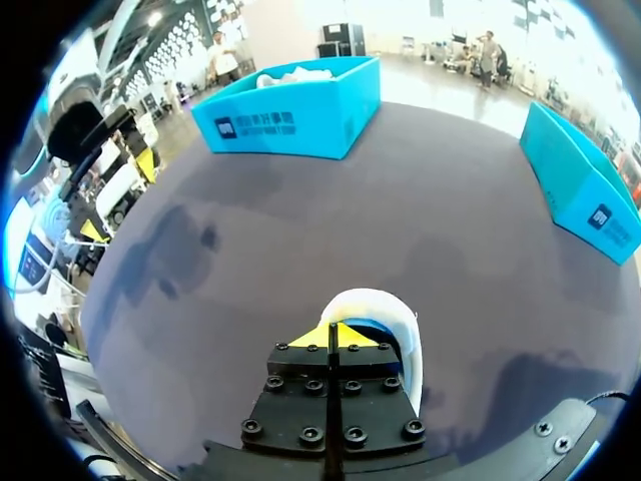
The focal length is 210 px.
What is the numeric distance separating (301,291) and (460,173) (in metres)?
0.31

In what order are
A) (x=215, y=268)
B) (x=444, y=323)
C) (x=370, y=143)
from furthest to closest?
(x=370, y=143) > (x=215, y=268) > (x=444, y=323)

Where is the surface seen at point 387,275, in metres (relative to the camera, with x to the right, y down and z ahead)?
(0.057, 0.031, 0.221)

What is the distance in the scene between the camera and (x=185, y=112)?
11.444 feet

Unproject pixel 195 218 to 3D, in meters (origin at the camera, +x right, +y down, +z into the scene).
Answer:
(-0.246, -0.049, 0.314)

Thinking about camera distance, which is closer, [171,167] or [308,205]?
[308,205]

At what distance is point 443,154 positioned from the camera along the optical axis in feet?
1.06

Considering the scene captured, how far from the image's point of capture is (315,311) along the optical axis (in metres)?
0.21

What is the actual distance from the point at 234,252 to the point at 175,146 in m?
4.16

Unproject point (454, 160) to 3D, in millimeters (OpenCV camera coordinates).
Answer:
(215, -154, 313)

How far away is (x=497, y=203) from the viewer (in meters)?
0.25

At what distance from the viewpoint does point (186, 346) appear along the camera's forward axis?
0.647 ft

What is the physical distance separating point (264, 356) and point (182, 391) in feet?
0.45

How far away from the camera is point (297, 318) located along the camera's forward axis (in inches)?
8.17

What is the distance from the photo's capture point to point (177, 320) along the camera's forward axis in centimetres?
21.7

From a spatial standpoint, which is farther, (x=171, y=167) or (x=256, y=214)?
(x=171, y=167)

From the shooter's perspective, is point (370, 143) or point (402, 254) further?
point (370, 143)

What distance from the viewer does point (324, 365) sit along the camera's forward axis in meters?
0.07

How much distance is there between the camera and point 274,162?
36.0 centimetres

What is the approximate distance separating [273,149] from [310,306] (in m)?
0.31

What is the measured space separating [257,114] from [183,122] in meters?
5.07

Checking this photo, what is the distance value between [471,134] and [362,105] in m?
0.27

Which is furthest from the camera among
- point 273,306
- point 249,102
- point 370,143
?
point 370,143
